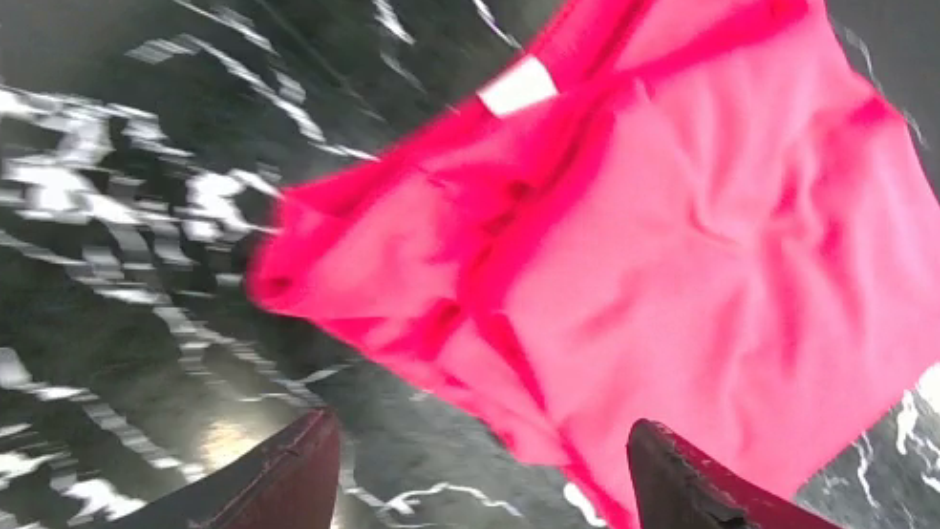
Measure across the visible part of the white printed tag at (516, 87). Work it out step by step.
True size ≈ 2.6 cm
Edges: (485, 103), (546, 73)
Apparent size = √((546 - 485)² + (103 - 73)²) = 68 px
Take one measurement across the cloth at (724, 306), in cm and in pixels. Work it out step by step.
True size ≈ 21.5 cm
Edges: (511, 71), (847, 442)
Apparent size = √((847 - 511)² + (442 - 71)²) = 501 px
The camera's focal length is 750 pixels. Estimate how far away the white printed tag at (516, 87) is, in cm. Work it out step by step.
Depth = focal length · true size / apparent size = 750 · 2.6 / 68 = 28.7 cm
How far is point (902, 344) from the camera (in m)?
0.319
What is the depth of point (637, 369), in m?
0.287
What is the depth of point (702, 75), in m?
0.273
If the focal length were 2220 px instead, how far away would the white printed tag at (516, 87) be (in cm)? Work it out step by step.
Depth = focal length · true size / apparent size = 2220 · 2.6 / 68 = 84.9 cm
